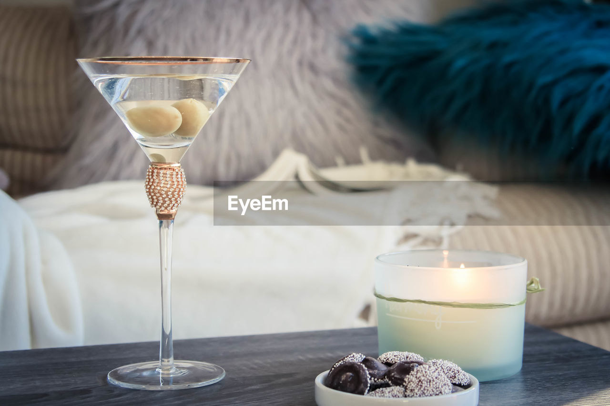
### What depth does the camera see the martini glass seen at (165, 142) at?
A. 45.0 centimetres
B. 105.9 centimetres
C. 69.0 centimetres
C

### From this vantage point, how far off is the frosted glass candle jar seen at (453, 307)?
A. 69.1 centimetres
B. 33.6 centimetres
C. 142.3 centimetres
A

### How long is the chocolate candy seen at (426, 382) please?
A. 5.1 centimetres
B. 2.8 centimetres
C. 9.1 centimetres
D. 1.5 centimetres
B

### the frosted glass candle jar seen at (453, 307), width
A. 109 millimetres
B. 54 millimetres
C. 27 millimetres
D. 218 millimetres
A

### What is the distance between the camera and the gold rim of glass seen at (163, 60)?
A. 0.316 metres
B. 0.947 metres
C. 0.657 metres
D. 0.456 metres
C

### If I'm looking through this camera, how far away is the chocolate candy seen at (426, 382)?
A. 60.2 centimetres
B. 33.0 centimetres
A

